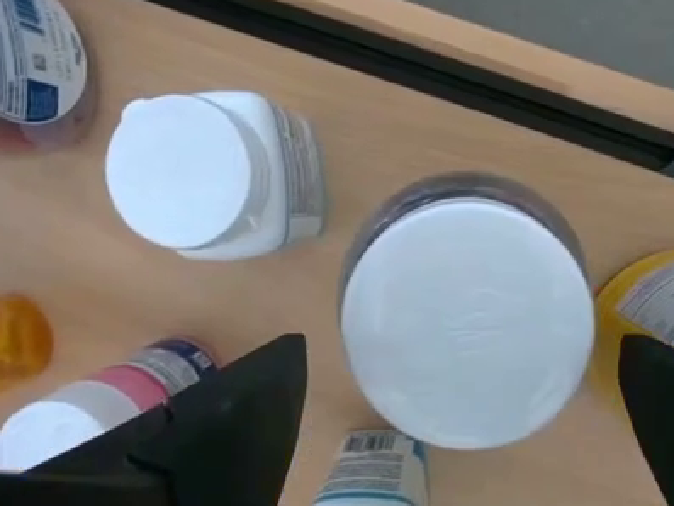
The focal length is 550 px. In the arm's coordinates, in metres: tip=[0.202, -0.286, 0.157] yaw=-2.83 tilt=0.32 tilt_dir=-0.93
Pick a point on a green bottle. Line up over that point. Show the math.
Green bottle: at (469, 320)
Going straight down, the gripper lands at: (468, 353)
Gap right in the image ~ 0.000 m
Gap up in the image ~ 0.007 m
Image right, in the arm's axes = (cos(yaw), sin(yaw)) = (cos(-2.83), sin(-2.83)) = (-0.952, -0.307)
Image up, in the arm's axes = (-sin(yaw), cos(yaw)) = (0.307, -0.952)
Move = gap right * image right + gap up * image up = 0.000 * (-0.952, -0.307) + 0.007 * (0.307, -0.952) = (0.002, -0.007) m
Goal = tip + move = (0.202, -0.286) + (0.002, -0.007) = (0.204, -0.293) m
Length of the move = sqrt(0.002**2 + (-0.007)**2) = 0.007 m
Lined up to begin with (within 0.02 m)? 0.007 < 0.02, so yes
